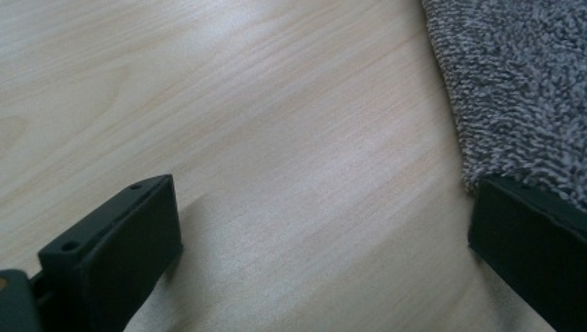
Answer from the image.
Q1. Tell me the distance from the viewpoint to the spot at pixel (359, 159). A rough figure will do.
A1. 0.11 m

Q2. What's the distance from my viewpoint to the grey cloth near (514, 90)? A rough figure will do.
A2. 0.09 m

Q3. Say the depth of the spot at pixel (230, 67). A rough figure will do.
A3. 0.13 m

